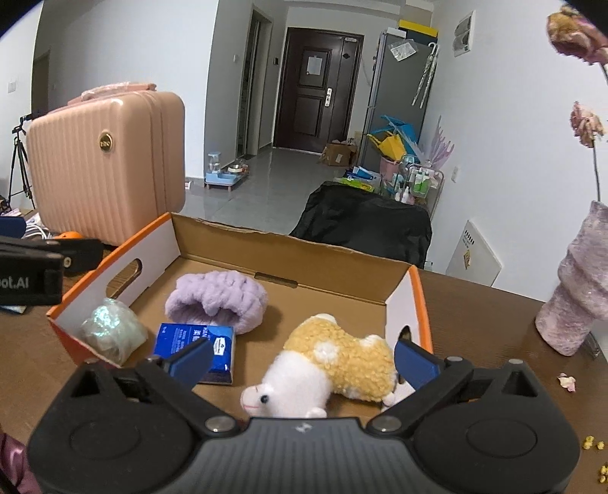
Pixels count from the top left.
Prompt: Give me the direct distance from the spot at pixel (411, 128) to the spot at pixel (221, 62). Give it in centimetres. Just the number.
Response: 187.3

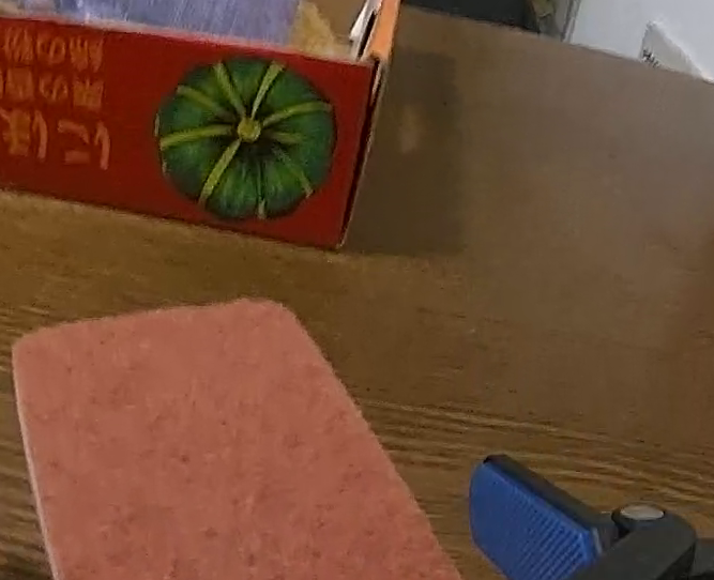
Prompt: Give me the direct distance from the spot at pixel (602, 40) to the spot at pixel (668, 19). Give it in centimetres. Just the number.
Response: 36.3

